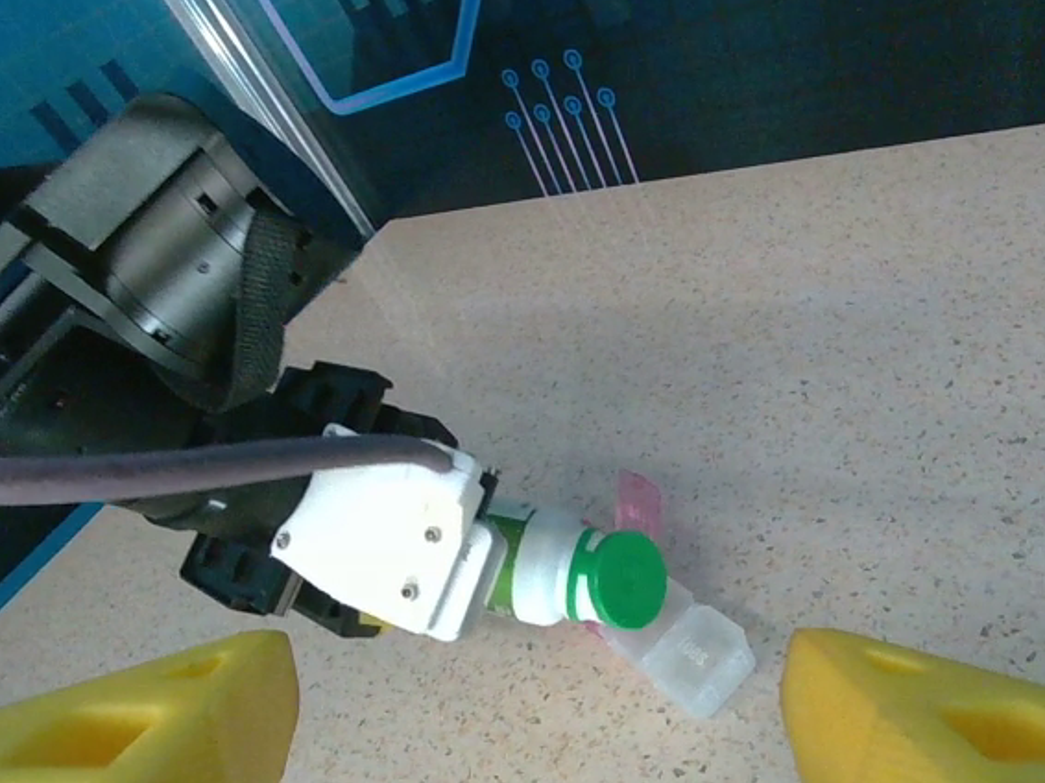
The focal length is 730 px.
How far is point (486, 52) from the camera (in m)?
0.669
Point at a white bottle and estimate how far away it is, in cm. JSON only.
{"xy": [543, 567], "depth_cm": 27.6}
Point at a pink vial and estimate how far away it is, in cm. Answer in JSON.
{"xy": [639, 499], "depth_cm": 38.4}
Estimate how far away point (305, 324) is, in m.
0.793
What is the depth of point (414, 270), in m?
0.764
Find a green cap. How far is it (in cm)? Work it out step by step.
Pixel: (626, 582)
Endpoints: (615, 626), (619, 532)
Size in pixels = sqrt((619 - 615)^2 + (626 - 532)^2) = 94 px
True size: about 3.5 cm
Depth = focal length * true size / size in pixels = 730 * 3.5 / 94 = 27.2 cm
